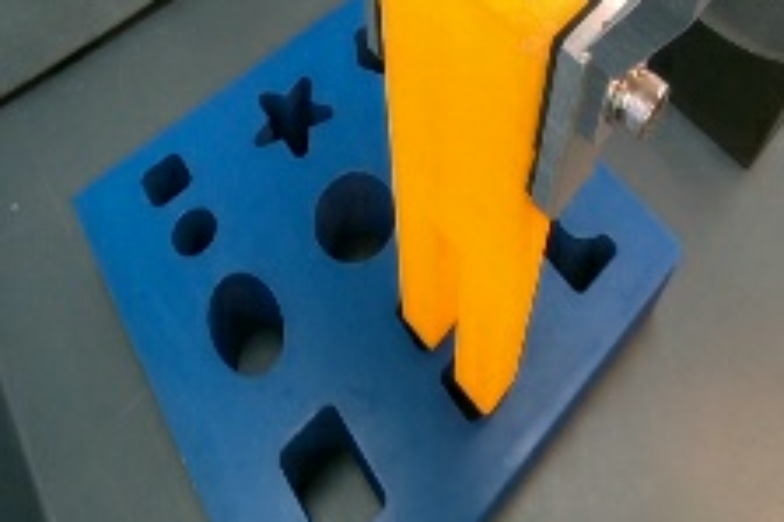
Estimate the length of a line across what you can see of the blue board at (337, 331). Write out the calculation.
True size ≈ 24.0 cm
Edge pixels: (121, 165), (521, 472)
Size in pixels = √((521 − 121)² + (472 − 165)²) = 504 px
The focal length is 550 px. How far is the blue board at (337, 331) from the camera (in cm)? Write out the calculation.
Depth = focal length × true size ÷ size in pixels = 550 × 24.0 ÷ 504 = 26.2 cm
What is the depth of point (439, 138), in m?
0.148
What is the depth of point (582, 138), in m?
0.114
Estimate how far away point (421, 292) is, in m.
0.211
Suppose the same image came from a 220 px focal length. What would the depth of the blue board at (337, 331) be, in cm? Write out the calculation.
Depth = focal length × true size ÷ size in pixels = 220 × 24.0 ÷ 504 = 10.5 cm
